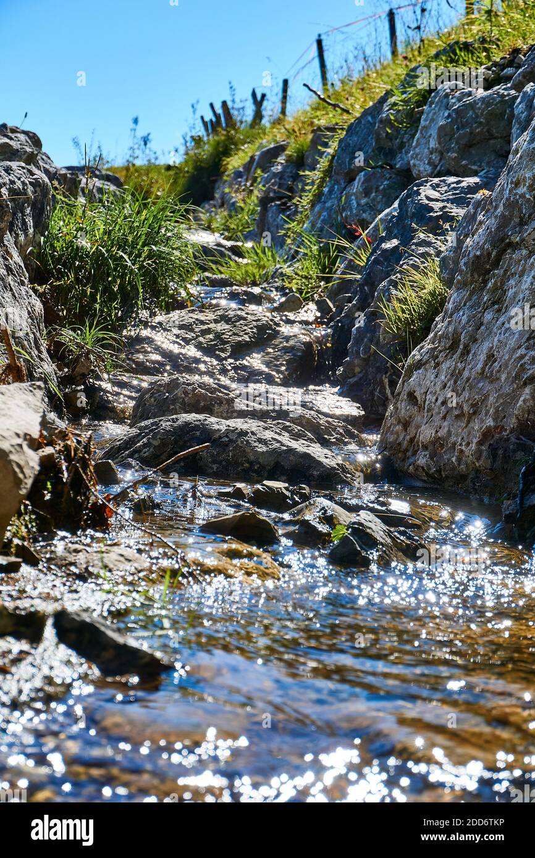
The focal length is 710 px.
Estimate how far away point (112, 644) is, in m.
1.968
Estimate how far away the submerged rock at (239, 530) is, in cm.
340.6
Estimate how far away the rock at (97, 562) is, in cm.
261.7
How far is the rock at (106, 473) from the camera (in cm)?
406.6
